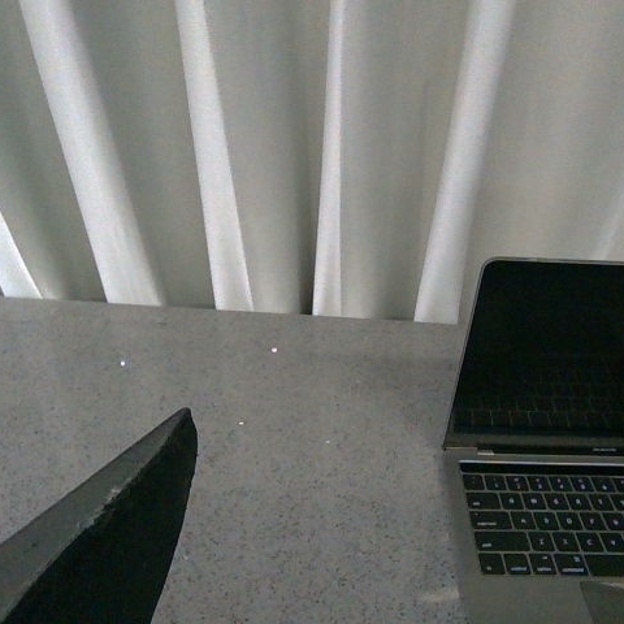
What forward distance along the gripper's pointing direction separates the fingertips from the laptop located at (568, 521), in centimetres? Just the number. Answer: 20.1
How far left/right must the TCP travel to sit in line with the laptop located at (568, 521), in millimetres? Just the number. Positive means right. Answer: 160
